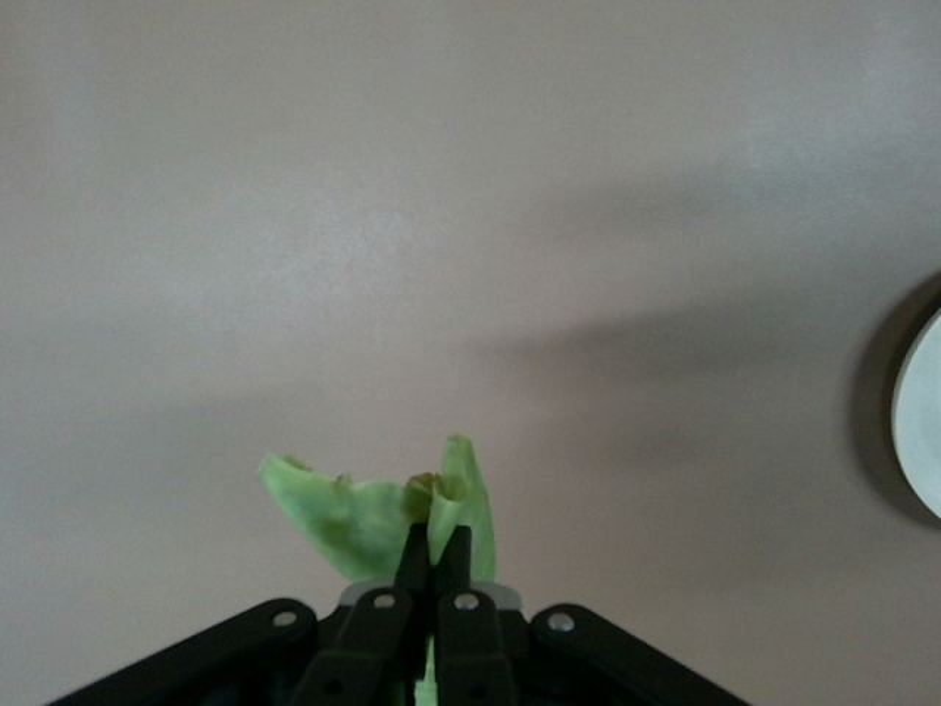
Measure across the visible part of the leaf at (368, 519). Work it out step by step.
True span ≈ 5.7 cm
Edges: (297, 527), (490, 506)
Span in pixels = √((490 − 297)² + (527 − 506)²) = 194 px
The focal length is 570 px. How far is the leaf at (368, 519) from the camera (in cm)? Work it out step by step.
Depth = focal length × true span / span in pixels = 570 × 5.7 / 194 = 16.7 cm
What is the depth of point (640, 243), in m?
0.363
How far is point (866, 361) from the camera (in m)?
0.372
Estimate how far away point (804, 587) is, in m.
0.409
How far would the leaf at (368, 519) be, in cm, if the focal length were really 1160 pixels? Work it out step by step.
Depth = focal length × true span / span in pixels = 1160 × 5.7 / 194 = 34.1 cm
